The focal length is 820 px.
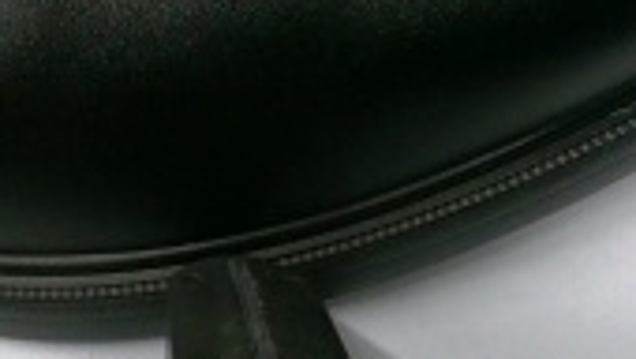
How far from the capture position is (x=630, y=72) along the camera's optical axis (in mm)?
101

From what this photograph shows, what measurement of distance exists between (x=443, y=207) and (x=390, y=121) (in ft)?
0.04

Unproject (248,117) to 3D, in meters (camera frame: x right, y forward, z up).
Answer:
(-0.010, 0.112, 0.008)

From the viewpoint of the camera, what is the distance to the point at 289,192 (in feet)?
0.31

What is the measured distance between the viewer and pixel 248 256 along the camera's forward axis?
99mm

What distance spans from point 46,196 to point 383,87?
0.04 metres

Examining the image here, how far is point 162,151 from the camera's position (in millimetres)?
110

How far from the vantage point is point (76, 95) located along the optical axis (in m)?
0.11

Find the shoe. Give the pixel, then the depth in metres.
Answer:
[147, 54], 0.105 metres

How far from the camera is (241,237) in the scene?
96 mm

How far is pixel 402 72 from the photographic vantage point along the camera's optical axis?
0.09m

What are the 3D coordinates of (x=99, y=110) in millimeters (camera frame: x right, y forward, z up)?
(-30, 108, 10)

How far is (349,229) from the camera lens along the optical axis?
9.8 cm
